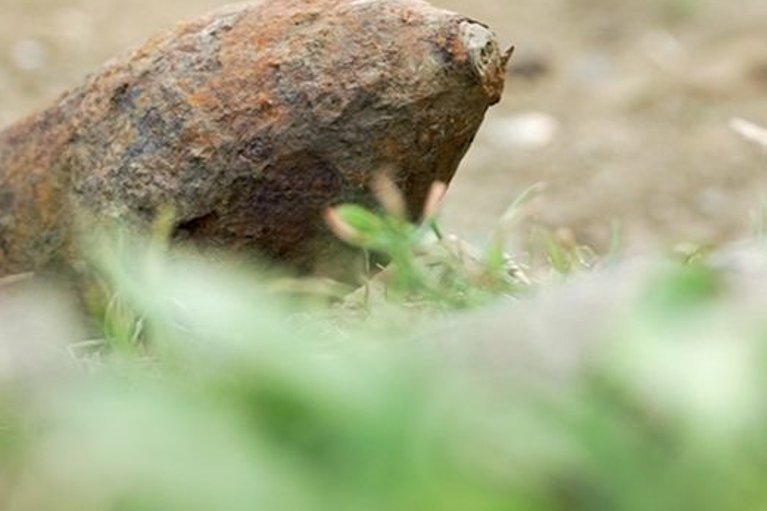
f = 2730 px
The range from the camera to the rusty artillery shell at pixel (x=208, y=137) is 91.9 cm.
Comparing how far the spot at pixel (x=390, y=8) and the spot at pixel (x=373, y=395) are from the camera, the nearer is the spot at pixel (x=373, y=395).
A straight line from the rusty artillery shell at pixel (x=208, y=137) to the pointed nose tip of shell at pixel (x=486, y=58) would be 9.7 cm long.
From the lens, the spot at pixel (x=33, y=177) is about 98.1 cm away.
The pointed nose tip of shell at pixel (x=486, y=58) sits 90.6 cm from the camera.
